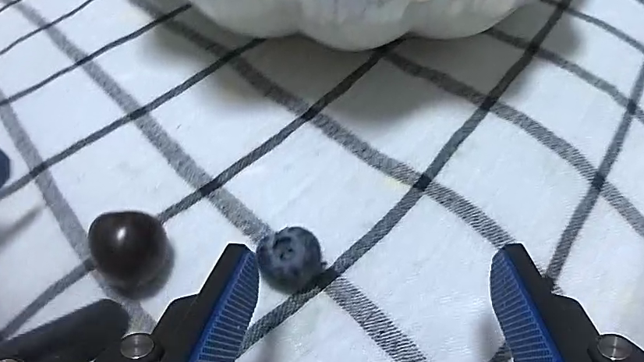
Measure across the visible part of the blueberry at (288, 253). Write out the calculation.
True size ≈ 2.0 cm
Endpoints: (280, 230), (300, 288)
Size in pixels = √((300 - 280)² + (288 - 230)²) = 61 px
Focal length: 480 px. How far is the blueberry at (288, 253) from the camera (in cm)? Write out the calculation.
Distance from the camera = focal length · true size / size in pixels = 480 · 2.0 / 61 = 15.7 cm
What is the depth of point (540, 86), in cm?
22.0
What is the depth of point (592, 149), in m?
0.192
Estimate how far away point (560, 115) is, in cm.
20.6
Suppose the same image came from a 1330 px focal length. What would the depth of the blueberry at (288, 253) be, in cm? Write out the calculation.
Distance from the camera = focal length · true size / size in pixels = 1330 · 2.0 / 61 = 43.6 cm
